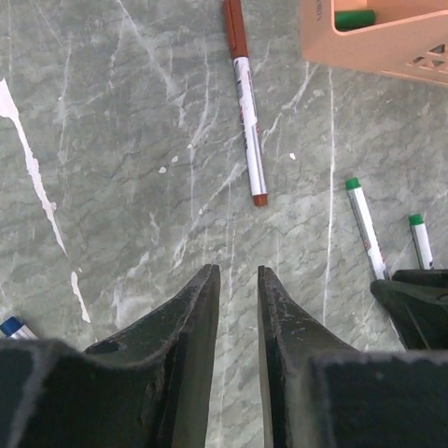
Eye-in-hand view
If someone pokes the right side of the small blue pen cap at <10, 326> from the camera's perspective, does it slide closer or farther with respect to the red-brown cap at <235, 35>? Answer in JSON.
Answer: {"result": "farther"}
Would moving the small blue pen cap at <10, 326> rightward in the camera view bring it horizontally closer to the red-brown cap at <235, 35>? Answer in JSON.
Answer: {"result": "yes"}
Suppose the photo is turned upside down. Does the red-brown cap at <235, 35> end up nearer the bottom than the small blue pen cap at <10, 326>? Answer in JSON.
Answer: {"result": "yes"}
